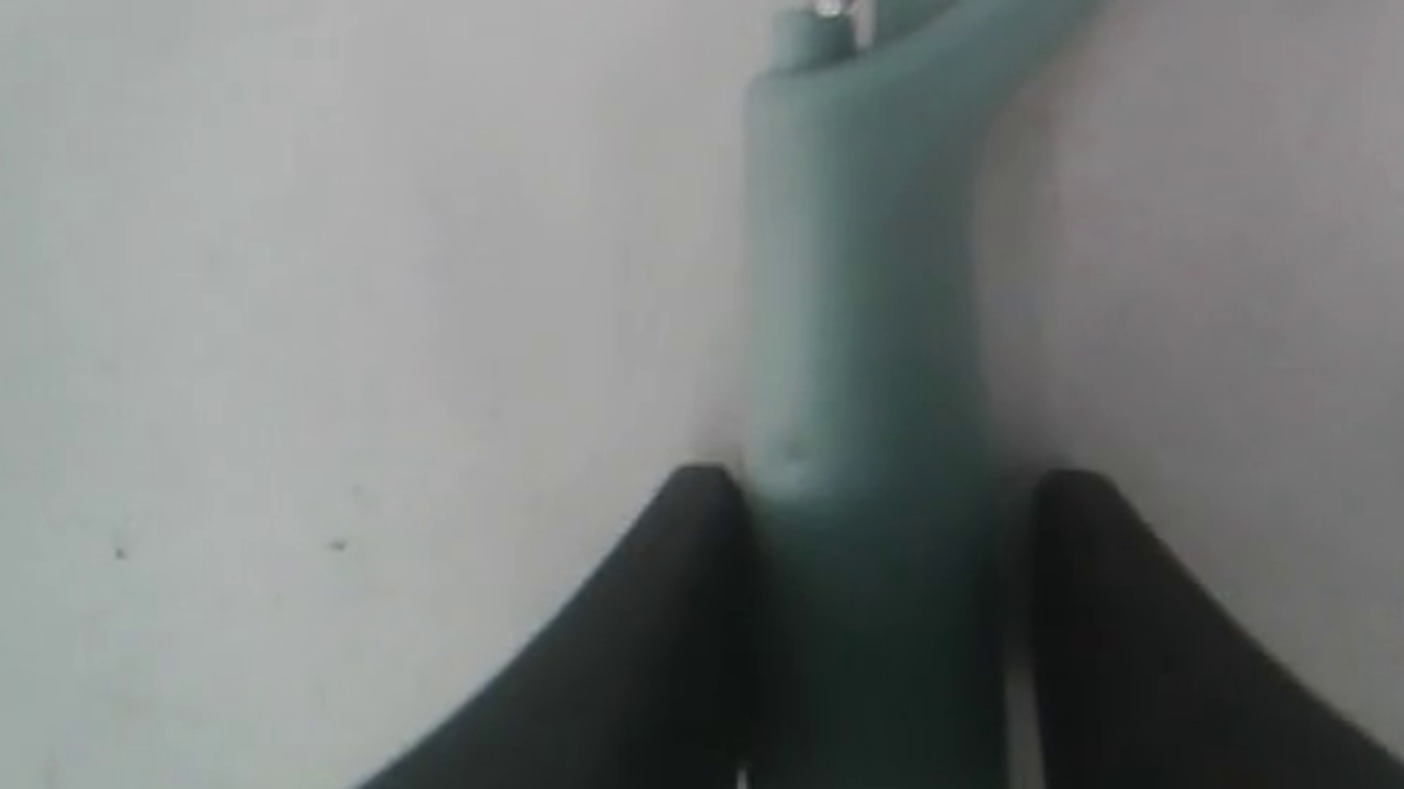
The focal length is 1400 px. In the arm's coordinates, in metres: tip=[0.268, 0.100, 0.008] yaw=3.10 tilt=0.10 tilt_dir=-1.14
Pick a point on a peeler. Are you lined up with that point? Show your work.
Peeler: at (864, 297)
Spot straight below the gripper: (876, 577)
Offset right in the image ~ -0.001 m
Offset up in the image ~ 0.029 m
Image right, in the arm's axes = (cos(yaw), sin(yaw)) = (cos(3.10), sin(3.10)) = (-0.999, 0.042)
Image up, in the arm's axes = (-sin(yaw), cos(yaw)) = (-0.042, -0.999)
Move = offset right * image right + offset up * image up = -0.001 * (-0.999, 0.042) + 0.029 * (-0.042, -0.999) = (0.000, -0.029) m
New position = tip + move = (0.268, 0.100) + (0.000, -0.029) = (0.268, 0.071) m
Length of the move = sqrt(0.000**2 + (-0.029)**2) = 0.029 m
Lined up (within 0.02 m)? 0.029 >= 0.02, so no
